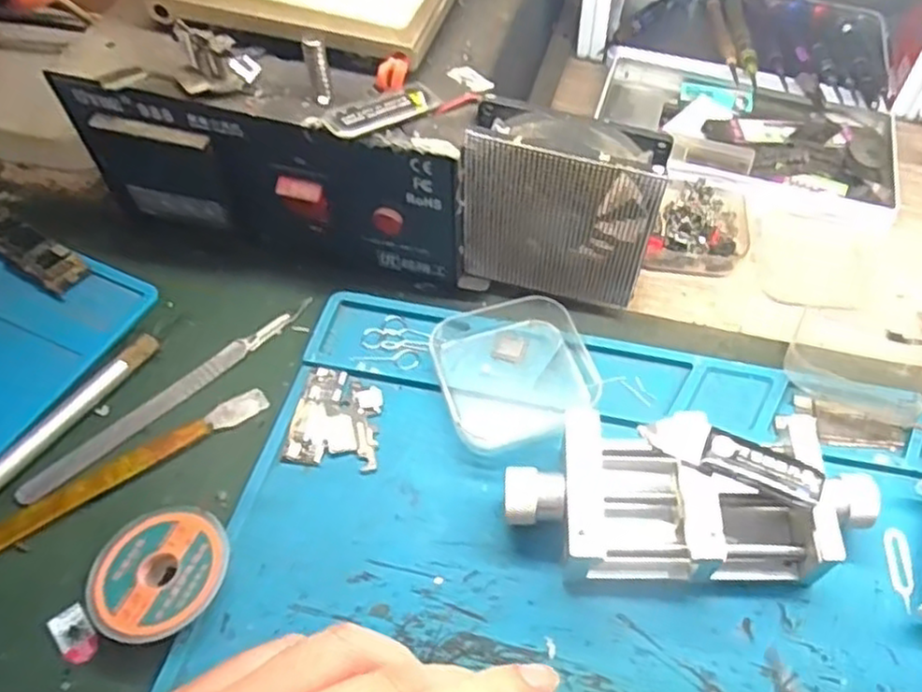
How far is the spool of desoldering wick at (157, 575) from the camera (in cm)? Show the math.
Edge pixels: (87, 575), (225, 575)
Physical size across the line of sight ≈ 4.8 cm
Size in pixels = 225 - 87 = 138 px
Focal length ≈ 710 px
Distance = focal length · physical size / size in pixels = 710 · 4.8 / 138 = 24.7 cm
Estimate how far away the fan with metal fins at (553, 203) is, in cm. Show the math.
Edge pixels: (458, 176), (657, 221)
Physical size across the line of sight ≈ 8.9 cm
Size in pixels = √((657 - 458)² + (221 - 176)²) = 204 px
Distance = focal length · physical size / size in pixels = 710 · 8.9 / 204 = 31.0 cm
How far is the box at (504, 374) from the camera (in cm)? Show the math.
Edge pixels: (444, 397), (589, 352)
Physical size across the line of sight ≈ 6.5 cm
Size in pixels = √((589 - 444)² + (397 - 352)²) = 152 px
Distance = focal length · physical size / size in pixels = 710 · 6.5 / 152 = 30.4 cm
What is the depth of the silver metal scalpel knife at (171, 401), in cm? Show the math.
Edge pixels: (16, 502), (311, 302)
Physical size across the line of sight ≈ 14.7 cm
Size in pixels = √((311 - 16)² + (502 - 302)²) = 356 px
Distance = focal length · physical size / size in pixels = 710 · 14.7 / 356 = 29.3 cm
